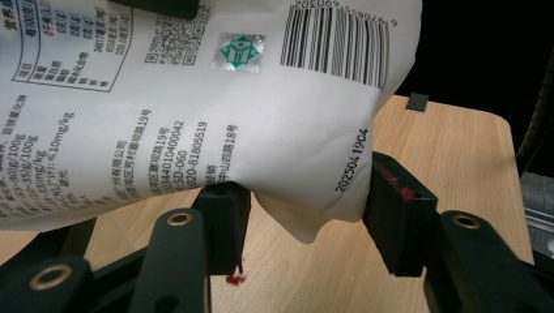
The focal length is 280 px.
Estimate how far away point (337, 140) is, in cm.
7.1
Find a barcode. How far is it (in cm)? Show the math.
Pixel: (335, 42)
Opposite edges: (286, 29), (388, 54)
Size in pixels = sqrt((388 - 286)**2 + (54 - 29)**2) = 105 px
True size ~ 2.7 cm
Distance from the camera = focal length * true size / size in pixels = 280 * 2.7 / 105 = 7.2 cm
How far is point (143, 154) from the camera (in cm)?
6.7
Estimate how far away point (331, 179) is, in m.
0.07
